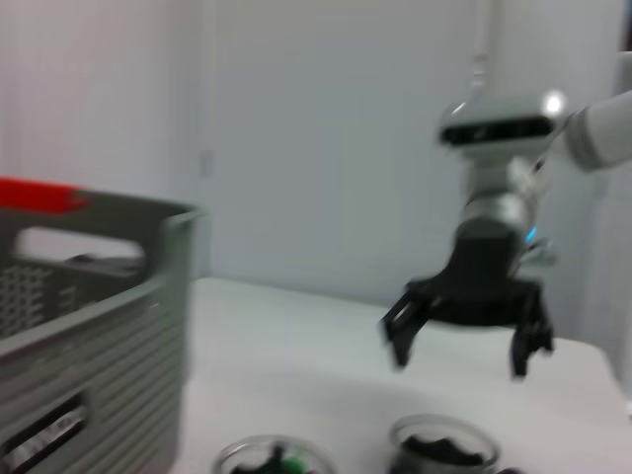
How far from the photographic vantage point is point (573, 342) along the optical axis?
804 mm

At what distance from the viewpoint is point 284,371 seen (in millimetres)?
635

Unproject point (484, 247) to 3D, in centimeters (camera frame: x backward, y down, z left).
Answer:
(-44.3, 0.5, -12.8)

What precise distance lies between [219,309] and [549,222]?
1.589 ft

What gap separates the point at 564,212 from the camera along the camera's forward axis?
0.872m

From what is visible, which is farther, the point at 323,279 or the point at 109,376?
the point at 323,279

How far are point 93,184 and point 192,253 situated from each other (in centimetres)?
34.1

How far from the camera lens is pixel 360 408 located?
0.566m

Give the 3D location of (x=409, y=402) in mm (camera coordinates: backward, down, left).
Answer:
(-585, 156, -97)

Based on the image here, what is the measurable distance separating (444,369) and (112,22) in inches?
21.57

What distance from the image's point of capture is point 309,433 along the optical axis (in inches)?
20.18

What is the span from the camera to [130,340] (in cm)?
34.4

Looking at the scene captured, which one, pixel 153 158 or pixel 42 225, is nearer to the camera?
pixel 42 225

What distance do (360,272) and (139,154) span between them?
1.204 feet

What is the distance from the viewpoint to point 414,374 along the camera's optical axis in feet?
2.139

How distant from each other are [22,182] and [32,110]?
14.6cm

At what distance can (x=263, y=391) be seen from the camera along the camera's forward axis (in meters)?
0.583

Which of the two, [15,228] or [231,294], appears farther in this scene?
[231,294]

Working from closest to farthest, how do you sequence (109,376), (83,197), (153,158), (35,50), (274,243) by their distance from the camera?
(109,376)
(83,197)
(35,50)
(153,158)
(274,243)

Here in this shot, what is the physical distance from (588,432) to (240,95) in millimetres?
646

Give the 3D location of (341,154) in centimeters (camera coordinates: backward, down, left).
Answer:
(-89.8, -13.0, -4.7)

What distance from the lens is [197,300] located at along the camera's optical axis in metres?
0.852

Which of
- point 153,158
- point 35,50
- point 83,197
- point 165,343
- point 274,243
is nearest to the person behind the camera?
point 165,343
